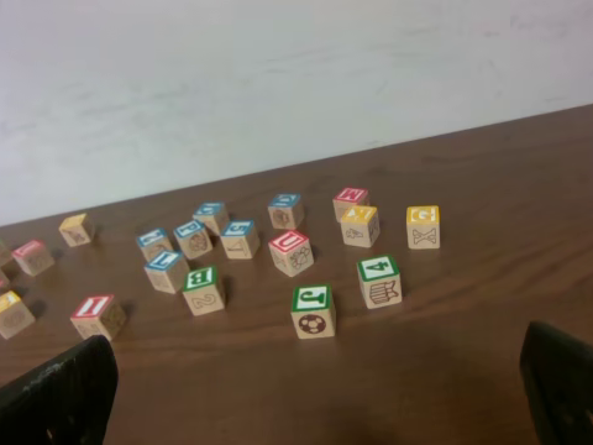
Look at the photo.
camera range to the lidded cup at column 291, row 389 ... not visible
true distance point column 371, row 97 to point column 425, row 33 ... 109 millimeters
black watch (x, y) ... can't see any black watch
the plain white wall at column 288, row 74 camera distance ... 561 millimeters
